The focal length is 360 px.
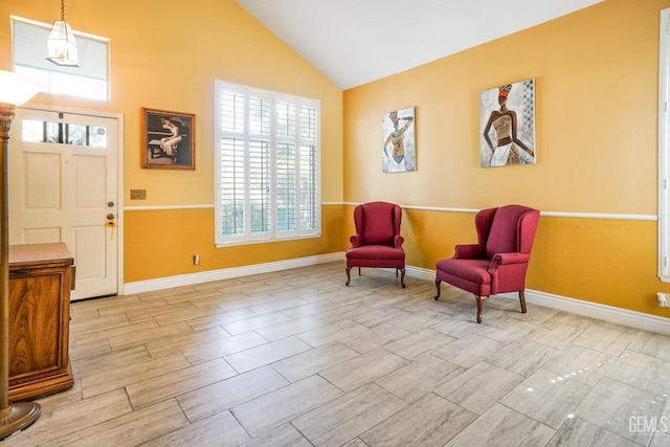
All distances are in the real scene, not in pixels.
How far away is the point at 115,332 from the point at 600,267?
4.51m

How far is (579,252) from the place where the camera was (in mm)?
3617

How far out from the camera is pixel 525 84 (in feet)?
12.8

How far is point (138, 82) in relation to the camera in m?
4.27

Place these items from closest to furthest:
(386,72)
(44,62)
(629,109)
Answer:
1. (629,109)
2. (44,62)
3. (386,72)

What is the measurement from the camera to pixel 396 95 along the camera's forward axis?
536cm

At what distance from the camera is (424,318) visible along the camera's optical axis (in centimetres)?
349

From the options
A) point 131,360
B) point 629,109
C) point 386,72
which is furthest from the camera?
point 386,72

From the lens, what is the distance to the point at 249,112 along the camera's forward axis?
5203 mm

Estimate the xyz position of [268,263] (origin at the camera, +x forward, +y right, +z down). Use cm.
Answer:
(551, -101, 61)

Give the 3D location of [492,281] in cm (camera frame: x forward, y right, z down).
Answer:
(342, 149, 55)

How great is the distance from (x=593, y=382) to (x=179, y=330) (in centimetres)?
316

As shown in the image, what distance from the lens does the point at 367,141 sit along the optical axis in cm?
588

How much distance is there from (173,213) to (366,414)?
3.64m

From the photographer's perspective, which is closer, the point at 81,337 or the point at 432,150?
the point at 81,337

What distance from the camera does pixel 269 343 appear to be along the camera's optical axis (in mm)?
2924

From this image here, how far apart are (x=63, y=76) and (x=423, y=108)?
4299 millimetres

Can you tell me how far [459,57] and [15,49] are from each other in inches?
192

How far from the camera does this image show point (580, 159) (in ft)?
11.6

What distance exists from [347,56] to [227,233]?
3141 mm

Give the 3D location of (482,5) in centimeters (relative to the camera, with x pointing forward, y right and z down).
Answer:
(379, 154, -228)

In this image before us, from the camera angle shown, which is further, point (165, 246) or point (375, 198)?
point (375, 198)

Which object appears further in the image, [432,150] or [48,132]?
[432,150]
